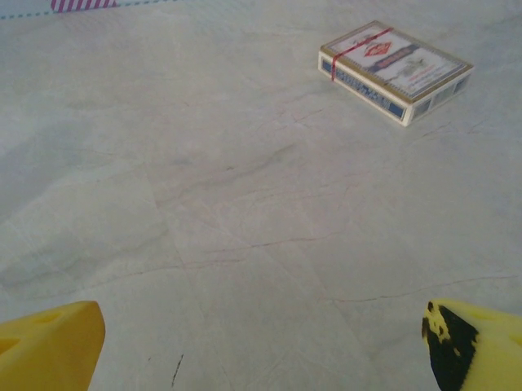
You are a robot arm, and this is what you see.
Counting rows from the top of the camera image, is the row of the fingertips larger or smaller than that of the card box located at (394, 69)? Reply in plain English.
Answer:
The row number is larger for the fingertips.
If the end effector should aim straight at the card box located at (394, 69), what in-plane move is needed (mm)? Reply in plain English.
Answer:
92 millimeters to the right and 54 millimeters up to line up with the card box.
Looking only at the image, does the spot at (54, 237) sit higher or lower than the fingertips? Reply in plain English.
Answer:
In the image, the spot at (54, 237) appears higher than the fingertips.
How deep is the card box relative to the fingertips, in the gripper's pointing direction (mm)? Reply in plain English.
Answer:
167 millimeters in the pointing direction.
